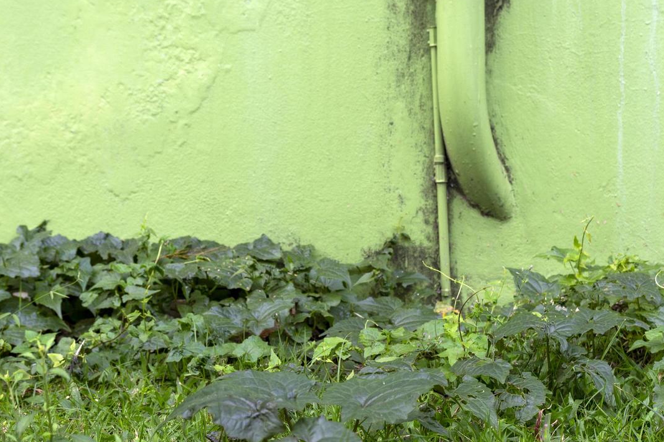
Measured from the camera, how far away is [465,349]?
6.97 feet

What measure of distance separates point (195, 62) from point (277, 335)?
1253 mm

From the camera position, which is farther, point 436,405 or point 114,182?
point 114,182

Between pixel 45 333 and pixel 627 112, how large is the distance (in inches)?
95.1

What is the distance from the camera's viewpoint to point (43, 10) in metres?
3.31

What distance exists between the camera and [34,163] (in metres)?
3.34

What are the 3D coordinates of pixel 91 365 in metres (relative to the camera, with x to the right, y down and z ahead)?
(-0.81, 0.49, 2.62)

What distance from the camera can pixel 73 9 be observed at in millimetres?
3305

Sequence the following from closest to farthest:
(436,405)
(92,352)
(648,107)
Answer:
(436,405)
(92,352)
(648,107)

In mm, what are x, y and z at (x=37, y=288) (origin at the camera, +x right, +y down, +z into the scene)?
(-1108, 253, 2944)

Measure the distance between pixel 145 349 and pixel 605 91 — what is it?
2.05 meters

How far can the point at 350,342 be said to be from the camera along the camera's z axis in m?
2.31

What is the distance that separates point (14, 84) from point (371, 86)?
1503 mm

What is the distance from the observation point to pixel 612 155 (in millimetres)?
3159

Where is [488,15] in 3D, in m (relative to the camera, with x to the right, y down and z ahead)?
(0.64, -0.84, 3.21)

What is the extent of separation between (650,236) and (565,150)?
1.61 feet

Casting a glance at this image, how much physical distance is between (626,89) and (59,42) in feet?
7.69

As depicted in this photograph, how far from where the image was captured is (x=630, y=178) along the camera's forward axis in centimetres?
315

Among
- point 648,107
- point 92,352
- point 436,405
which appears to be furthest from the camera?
point 648,107

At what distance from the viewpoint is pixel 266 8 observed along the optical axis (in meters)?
3.28

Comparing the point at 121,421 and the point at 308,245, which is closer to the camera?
the point at 121,421

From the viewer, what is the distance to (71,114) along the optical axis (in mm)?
3321

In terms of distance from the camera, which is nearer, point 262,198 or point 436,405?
point 436,405
